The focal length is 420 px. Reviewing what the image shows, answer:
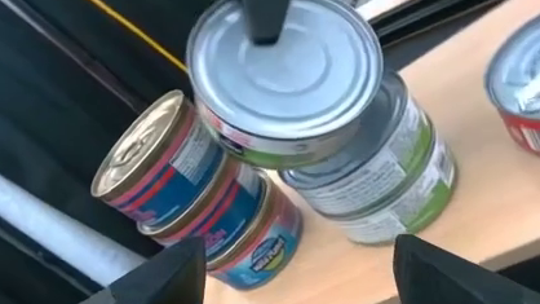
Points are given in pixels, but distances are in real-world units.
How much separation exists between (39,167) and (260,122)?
124.6 cm

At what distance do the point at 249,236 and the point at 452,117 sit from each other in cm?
15.7

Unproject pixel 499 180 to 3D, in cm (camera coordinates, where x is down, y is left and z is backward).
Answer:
(1.6, -12.3, -22.6)

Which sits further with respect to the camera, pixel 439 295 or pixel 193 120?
pixel 193 120

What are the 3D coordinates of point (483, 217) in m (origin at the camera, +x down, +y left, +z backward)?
(0.034, -0.111, -0.217)

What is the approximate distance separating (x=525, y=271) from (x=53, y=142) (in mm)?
1356

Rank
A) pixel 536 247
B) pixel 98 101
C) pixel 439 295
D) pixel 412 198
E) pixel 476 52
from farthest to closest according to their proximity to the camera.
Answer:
pixel 98 101 > pixel 476 52 > pixel 412 198 > pixel 536 247 > pixel 439 295

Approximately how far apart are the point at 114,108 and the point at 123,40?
321 millimetres

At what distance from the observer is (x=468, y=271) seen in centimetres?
8.1

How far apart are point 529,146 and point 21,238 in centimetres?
131.3

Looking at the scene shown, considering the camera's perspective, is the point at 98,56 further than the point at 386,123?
Yes

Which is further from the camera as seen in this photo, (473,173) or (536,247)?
(473,173)

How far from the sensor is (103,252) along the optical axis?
4.070 ft

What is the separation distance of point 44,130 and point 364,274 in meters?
1.363

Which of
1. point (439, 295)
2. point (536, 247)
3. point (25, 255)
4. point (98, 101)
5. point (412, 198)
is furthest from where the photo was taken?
point (98, 101)

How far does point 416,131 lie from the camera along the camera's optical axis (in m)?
0.221

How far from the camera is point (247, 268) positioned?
28.3cm

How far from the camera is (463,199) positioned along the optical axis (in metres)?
0.233

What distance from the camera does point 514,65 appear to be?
231 mm

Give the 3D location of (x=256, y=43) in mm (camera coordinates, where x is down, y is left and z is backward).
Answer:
(-50, 7, -199)

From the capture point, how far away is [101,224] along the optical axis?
49.76 inches

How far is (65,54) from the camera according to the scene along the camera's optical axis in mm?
1736

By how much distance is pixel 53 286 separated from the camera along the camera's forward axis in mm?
1204
